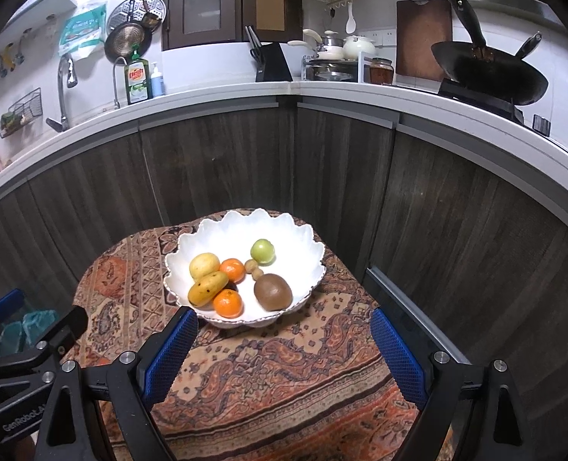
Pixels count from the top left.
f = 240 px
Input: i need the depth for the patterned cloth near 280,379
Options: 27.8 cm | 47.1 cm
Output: 27.8 cm
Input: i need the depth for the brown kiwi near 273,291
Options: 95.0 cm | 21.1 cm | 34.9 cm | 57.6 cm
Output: 34.9 cm
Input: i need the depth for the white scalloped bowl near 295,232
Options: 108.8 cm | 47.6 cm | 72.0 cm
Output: 47.6 cm
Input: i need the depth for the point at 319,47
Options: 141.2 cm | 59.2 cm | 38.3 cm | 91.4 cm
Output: 91.4 cm
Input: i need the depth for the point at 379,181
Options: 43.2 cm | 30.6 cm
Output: 43.2 cm
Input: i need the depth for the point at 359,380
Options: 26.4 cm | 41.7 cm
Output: 26.4 cm
